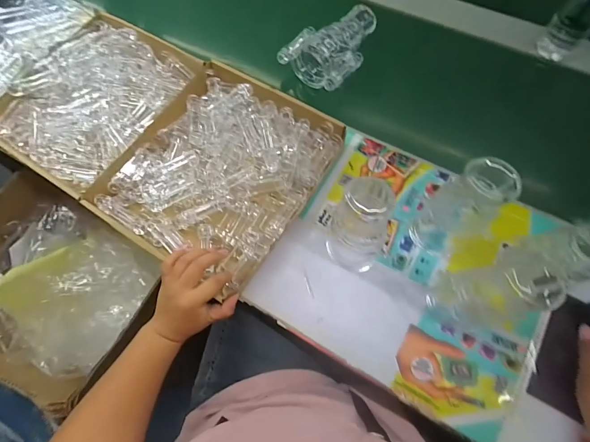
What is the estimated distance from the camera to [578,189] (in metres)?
0.36

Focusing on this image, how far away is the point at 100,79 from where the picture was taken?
0.57 meters

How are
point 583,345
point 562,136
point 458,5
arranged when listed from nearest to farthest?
point 583,345 → point 562,136 → point 458,5

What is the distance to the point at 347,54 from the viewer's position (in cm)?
58.4

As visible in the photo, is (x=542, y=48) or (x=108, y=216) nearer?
(x=108, y=216)

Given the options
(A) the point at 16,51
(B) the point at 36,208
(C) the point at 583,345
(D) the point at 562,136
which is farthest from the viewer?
(B) the point at 36,208

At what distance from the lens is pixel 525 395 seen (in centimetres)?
41.3

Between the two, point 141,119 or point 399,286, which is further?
point 141,119

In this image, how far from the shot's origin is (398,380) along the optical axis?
1.406ft

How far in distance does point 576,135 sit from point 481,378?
1.085 feet

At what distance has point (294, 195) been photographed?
0.48m

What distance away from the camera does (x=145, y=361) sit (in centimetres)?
41.2

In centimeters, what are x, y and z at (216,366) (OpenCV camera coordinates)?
(-12.3, 22.7, 51.6)

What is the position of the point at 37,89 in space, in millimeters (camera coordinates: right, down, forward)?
(-448, -229, 574)

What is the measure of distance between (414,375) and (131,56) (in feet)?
2.31

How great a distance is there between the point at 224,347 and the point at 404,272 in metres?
0.30

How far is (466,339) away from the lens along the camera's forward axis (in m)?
0.44

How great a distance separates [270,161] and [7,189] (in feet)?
1.93

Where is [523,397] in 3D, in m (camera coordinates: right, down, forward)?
(0.286, 0.221, 0.413)

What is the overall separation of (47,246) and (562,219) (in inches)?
37.60

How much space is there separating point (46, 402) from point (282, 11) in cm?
90.4

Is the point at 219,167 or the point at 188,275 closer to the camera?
the point at 188,275

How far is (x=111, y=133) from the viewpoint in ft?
1.75
